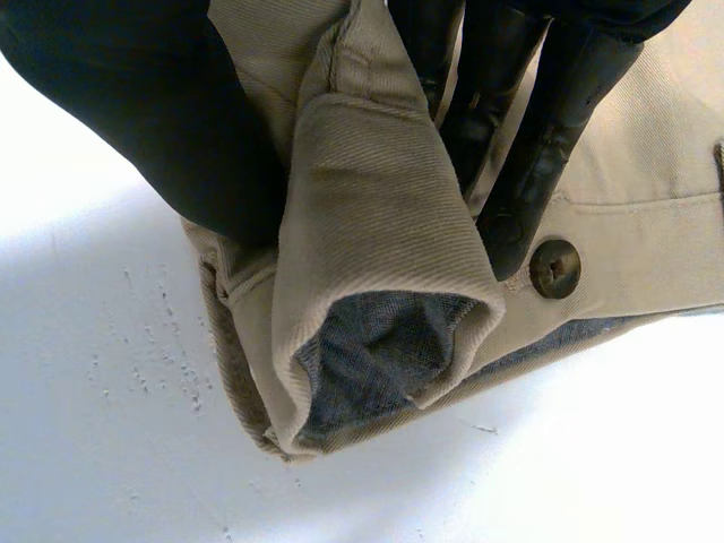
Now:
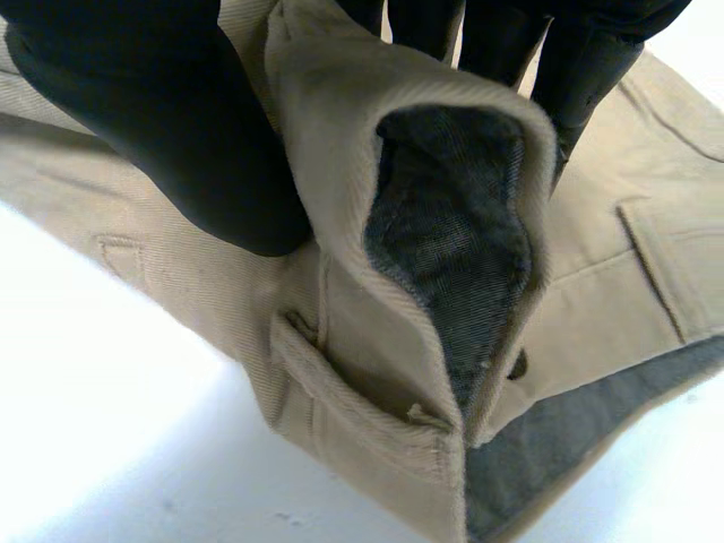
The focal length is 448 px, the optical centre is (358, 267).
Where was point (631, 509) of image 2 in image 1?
[628, 386]
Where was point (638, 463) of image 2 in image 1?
[648, 351]
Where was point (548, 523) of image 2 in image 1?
[551, 376]
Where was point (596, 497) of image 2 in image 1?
[601, 368]
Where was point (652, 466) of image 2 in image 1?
[659, 358]
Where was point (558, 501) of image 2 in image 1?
[566, 361]
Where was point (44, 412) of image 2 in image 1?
[100, 142]
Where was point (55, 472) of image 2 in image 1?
[107, 201]
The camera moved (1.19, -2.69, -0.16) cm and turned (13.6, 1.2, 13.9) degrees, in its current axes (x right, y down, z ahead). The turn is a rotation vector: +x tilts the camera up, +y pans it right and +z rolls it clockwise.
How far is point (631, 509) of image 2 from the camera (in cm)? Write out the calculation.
Match in image 1: (628, 386)
Lens distortion: small
With the camera's turn undone = (628, 386) rotated by (-13.6, -1.2, -13.9) degrees = (671, 431)
Shift in y = 431 - 509 = -78 px
Pixels from centre = 431 - 267 = 164 px
Depth = (focal length · move down - pixels from centre · move ahead) / shift = (448 · (-2.69) - 164 · (-0.16)) / (-78) = (-1205.12 - (-26.24)) / (-78) = -1178.88 / (-78) = 15.1 cm
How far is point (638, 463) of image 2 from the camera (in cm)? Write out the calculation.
Match in image 1: (648, 351)
Lens distortion: small
With the camera's turn undone = (648, 351) rotated by (-13.6, -1.2, -13.9) degrees = (676, 388)
Shift in y = 388 - 463 = -75 px
Pixels from centre = 388 - 267 = 121 px
Depth = (focal length · move down - pixels from centre · move ahead) / shift = (448 · (-2.69) - 121 · (-0.16)) / (-75) = (-1205.12 - (-19.36)) / (-75) = -1185.76 / (-75) = 15.8 cm
